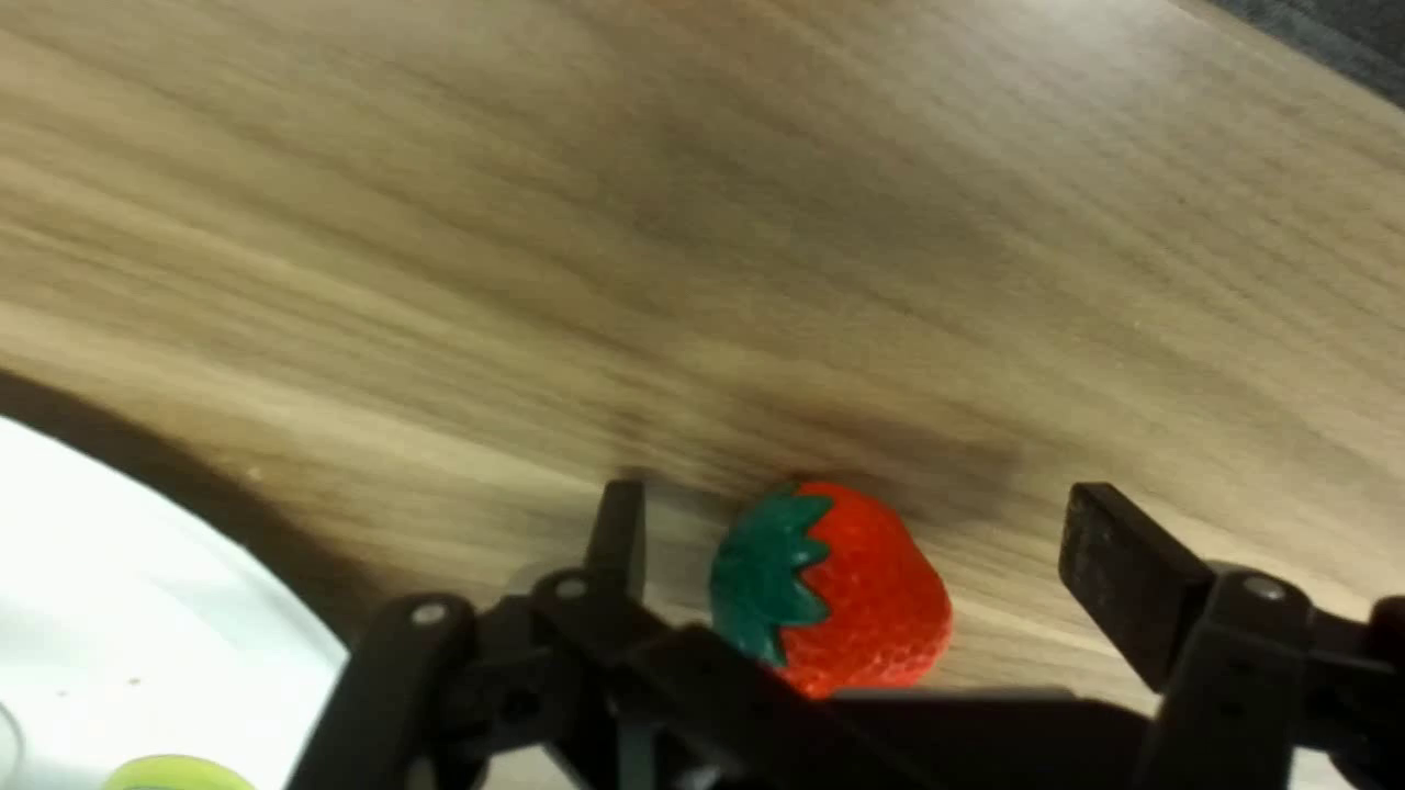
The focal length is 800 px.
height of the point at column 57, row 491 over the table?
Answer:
Its height is 1.8 cm.
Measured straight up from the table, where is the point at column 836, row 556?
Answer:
It's 3.3 cm up.
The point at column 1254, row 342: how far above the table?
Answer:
It's 0.0 cm up.
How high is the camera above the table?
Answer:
The camera is at 14.0 cm.
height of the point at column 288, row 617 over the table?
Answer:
Its height is 1.9 cm.
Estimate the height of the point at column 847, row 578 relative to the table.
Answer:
Its height is 3.6 cm.
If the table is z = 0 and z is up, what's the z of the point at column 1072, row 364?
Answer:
It's 0.0 cm up.
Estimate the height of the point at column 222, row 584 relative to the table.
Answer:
Its height is 1.9 cm.
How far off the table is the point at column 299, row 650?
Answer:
It's 1.9 cm up.
